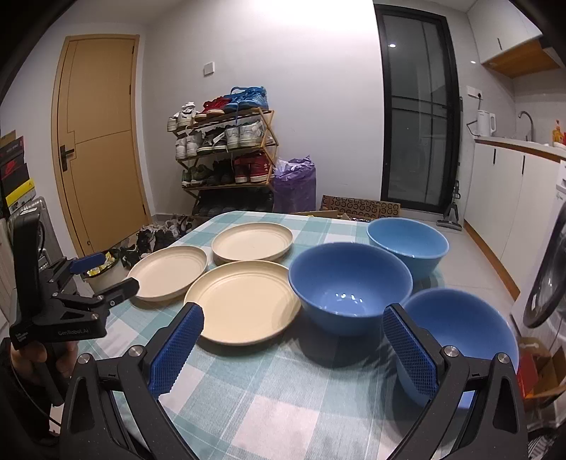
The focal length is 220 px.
**closer one? the point at (136, 228) / the point at (417, 339)**
point at (417, 339)

**Work out how far the point at (197, 215) is from the camera's viewpoint. I need it in mm.**
1455

**From the camera, how far is the point at (325, 168) in mm?**
1280

**farther from camera: the point at (295, 161) than the point at (321, 374)?**
Yes.

**Can you tell how far the point at (241, 214) is from the camera in mm?**
743

**Work out how far the point at (321, 374) is from the point at (197, 215). I need it in mm.**
1468

**Now find how far the point at (417, 339) is from the point at (295, 161). I need it in mm.**
1245

**Distance of the point at (136, 228) relative to the point at (241, 214) in mm?**
1771

